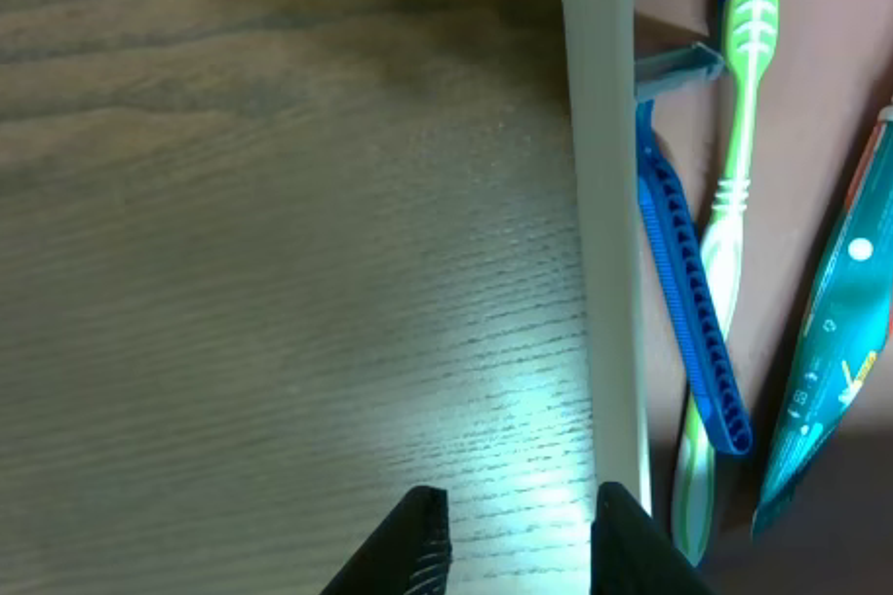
1. Robot, how far are your fingertips from the toothbrush near (753, 6)? Measure in centimeters.
about 13.1 centimetres
